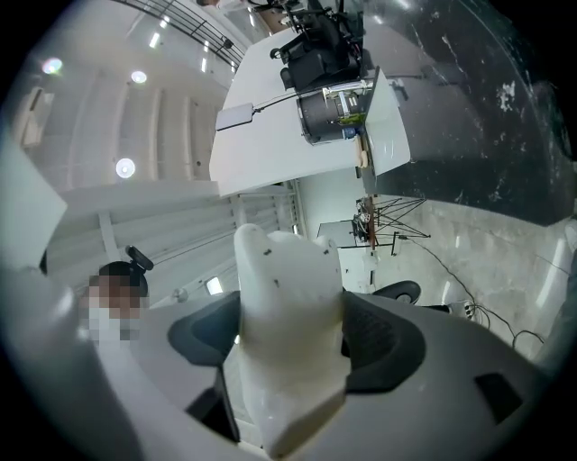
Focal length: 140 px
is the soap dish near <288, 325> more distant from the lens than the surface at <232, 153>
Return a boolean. false
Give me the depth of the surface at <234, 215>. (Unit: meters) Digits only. 2.55
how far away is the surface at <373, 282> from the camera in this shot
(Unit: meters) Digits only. 4.64
